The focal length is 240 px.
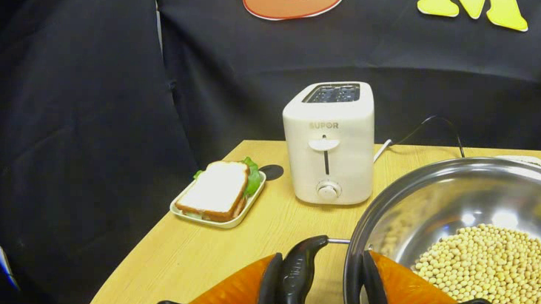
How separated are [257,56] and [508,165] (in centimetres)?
56.6

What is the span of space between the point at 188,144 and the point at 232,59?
31.7 centimetres

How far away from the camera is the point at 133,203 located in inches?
23.34

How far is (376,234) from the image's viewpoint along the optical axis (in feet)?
0.514

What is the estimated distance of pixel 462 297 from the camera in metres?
0.106

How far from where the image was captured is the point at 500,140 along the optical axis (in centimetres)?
42.5

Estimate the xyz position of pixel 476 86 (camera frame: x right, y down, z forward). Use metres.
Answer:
(0.509, -0.201, 0.409)

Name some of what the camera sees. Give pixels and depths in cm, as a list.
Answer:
- pot (486,214): 16.1 cm
- uneven lift risked spilling soybeans (494,269): 11.0 cm

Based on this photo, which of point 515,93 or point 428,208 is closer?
point 428,208

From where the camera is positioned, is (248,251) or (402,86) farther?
(402,86)

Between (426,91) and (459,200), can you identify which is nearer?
(459,200)

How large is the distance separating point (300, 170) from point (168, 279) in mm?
242

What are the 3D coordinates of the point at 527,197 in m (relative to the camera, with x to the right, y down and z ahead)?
(0.265, 0.055, 0.132)

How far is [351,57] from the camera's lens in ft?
1.597

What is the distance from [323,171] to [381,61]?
368 mm

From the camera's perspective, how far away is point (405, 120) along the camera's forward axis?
50.5 centimetres

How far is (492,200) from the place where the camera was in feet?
0.521

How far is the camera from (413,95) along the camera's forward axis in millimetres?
472
